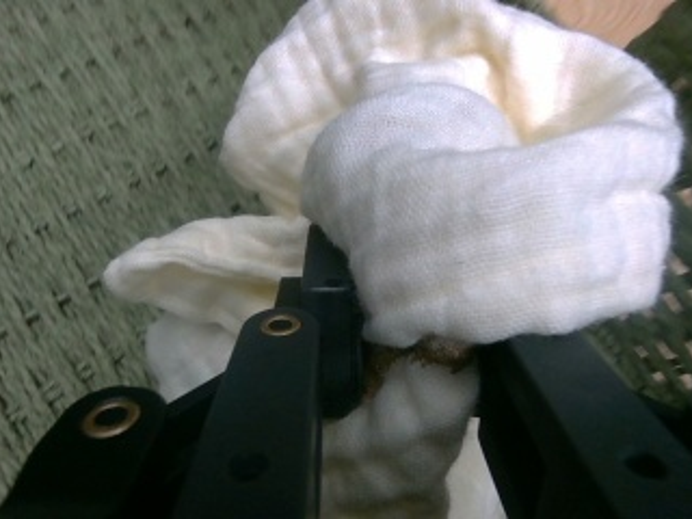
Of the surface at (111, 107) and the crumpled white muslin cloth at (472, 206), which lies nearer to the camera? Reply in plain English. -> The crumpled white muslin cloth at (472, 206) is nearer the lens.
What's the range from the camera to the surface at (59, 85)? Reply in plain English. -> Maybe 168 mm.
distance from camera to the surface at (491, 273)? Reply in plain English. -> Approximately 70 mm.
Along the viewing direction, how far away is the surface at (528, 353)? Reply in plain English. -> That's 66 mm.
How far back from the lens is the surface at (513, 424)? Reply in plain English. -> That's 68 mm.
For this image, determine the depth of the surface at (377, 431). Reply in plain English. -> About 81 mm.
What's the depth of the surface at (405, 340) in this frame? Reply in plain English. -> That's 77 mm.
